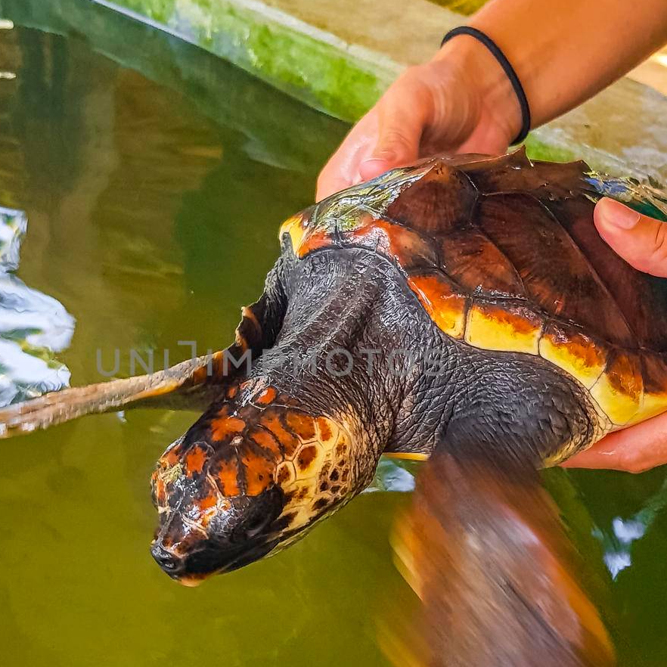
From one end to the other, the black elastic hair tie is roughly 0.058 m.
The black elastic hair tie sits 0.622 m from the camera.
